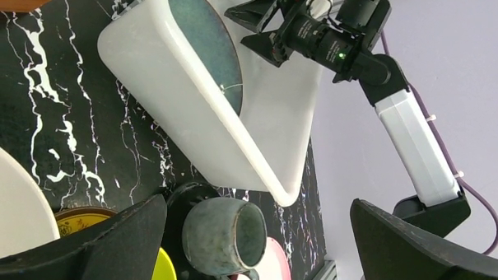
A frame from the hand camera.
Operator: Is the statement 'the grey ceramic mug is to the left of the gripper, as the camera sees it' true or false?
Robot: true
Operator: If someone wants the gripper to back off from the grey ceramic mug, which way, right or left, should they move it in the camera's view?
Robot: right
